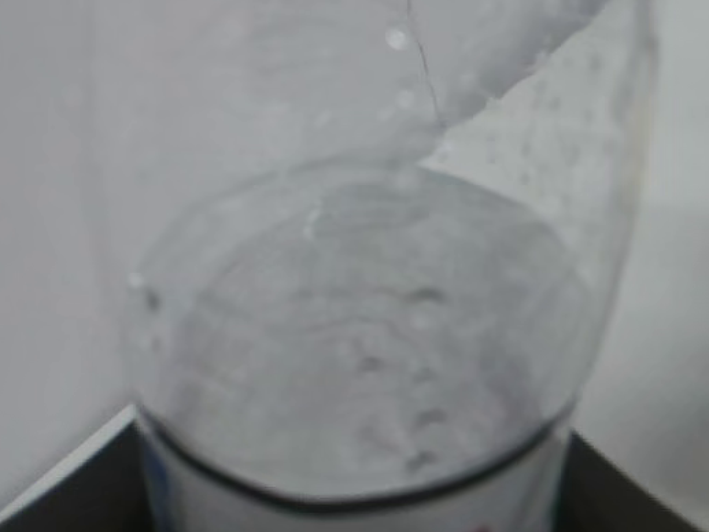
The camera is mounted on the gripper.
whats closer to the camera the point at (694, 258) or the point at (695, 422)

point at (695, 422)

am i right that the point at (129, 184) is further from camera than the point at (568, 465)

yes

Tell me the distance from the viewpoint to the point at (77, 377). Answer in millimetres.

360

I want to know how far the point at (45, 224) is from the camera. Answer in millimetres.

323

